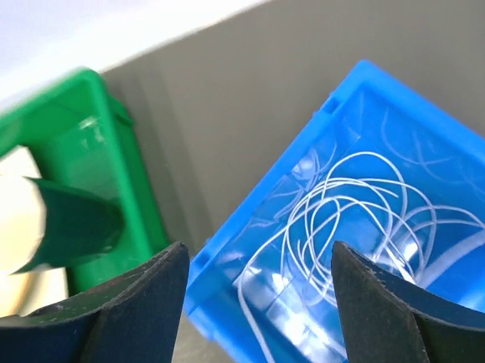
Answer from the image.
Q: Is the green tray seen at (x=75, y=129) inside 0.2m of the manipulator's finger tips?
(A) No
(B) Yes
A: A
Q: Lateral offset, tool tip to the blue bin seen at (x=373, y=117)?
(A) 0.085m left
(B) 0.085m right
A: B
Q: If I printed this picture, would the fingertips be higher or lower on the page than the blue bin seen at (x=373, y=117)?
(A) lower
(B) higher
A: A
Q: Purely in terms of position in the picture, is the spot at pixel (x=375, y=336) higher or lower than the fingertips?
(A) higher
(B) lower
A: B
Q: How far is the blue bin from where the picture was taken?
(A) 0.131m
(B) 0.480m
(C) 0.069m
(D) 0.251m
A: D
